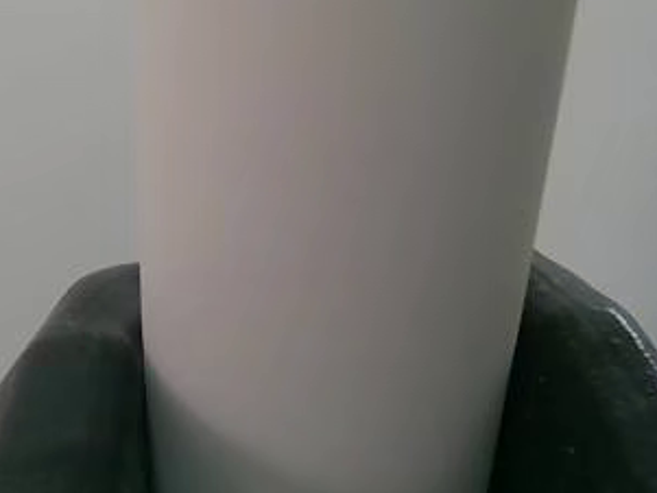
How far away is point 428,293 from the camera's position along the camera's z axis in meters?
0.064

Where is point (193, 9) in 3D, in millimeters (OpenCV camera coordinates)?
(-9, -16, 60)

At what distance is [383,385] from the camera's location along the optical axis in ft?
0.216

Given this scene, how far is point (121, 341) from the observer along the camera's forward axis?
0.071 metres

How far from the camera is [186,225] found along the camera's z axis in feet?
0.210

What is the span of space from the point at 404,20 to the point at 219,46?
0.041 feet

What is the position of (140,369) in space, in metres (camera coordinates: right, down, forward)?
(-0.016, 0.010, 0.071)

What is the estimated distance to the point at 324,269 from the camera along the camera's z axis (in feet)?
0.204

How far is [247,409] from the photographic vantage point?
66mm

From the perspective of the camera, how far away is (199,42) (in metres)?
0.060

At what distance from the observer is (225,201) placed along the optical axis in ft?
0.204

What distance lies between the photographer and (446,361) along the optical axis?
6.7 cm

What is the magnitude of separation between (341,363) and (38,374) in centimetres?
2.3

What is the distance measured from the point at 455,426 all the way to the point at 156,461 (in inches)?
0.98

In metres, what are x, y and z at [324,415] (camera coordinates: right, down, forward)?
(0.000, 0.013, 0.066)

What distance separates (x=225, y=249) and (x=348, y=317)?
0.033 feet
